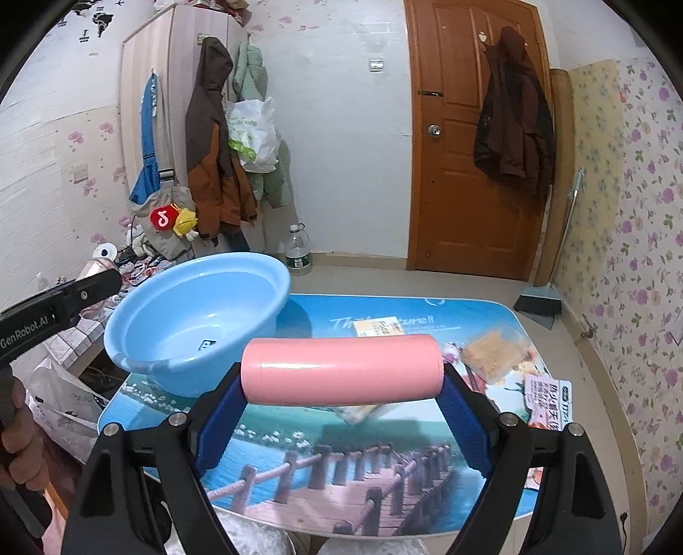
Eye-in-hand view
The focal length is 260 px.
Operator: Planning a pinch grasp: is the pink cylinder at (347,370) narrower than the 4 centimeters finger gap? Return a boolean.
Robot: True
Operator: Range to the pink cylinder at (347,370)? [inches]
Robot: Approximately 4.0 inches.
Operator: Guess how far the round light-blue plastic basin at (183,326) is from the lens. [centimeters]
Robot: Approximately 36.6 centimeters.
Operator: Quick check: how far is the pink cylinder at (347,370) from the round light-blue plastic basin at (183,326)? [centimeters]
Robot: Approximately 37.2 centimeters.
